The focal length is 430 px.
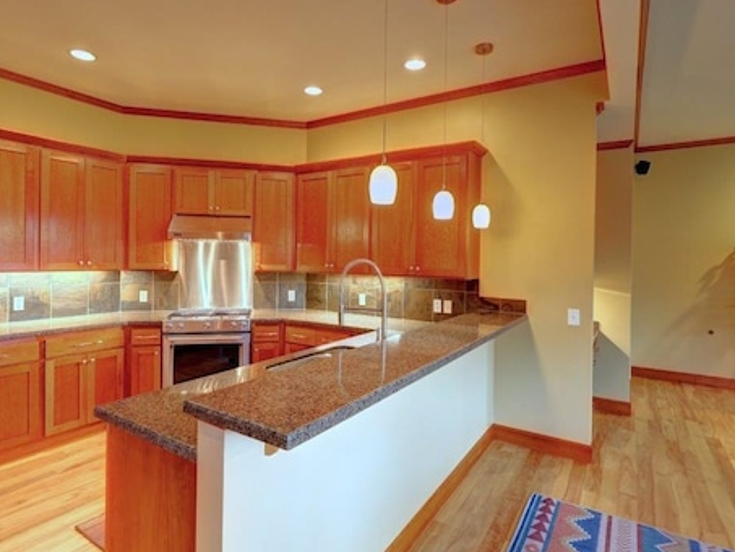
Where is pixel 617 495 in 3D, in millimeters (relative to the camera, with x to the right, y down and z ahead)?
(1642, 1444, 2900)

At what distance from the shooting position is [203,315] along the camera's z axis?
415 cm

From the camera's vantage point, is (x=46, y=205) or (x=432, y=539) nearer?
(x=432, y=539)

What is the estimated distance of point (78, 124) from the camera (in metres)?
3.94

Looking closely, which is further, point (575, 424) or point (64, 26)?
point (575, 424)

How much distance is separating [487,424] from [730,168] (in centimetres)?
445

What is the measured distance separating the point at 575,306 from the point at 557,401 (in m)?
0.78

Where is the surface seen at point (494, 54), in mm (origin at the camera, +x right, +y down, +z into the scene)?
(930, -1638, 3119)

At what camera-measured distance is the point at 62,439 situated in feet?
11.2

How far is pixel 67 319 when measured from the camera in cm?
380

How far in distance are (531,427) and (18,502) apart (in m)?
3.62

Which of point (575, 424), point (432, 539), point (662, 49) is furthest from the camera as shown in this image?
point (575, 424)

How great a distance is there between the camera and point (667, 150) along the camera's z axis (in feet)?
18.0

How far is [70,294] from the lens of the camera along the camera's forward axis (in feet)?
12.8

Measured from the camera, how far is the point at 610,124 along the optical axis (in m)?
3.86

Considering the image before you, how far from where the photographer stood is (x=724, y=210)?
5202 millimetres

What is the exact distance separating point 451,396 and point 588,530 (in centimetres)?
103

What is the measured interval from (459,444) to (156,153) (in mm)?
3950

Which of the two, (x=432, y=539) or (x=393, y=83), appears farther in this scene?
(x=393, y=83)

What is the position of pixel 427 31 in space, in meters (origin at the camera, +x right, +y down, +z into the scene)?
(0.40, -1.63, 2.79)

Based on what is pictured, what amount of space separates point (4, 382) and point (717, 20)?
206 inches

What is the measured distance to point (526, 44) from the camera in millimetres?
2971

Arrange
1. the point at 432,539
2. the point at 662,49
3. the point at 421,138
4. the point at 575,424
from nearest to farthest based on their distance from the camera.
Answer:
the point at 432,539
the point at 662,49
the point at 575,424
the point at 421,138
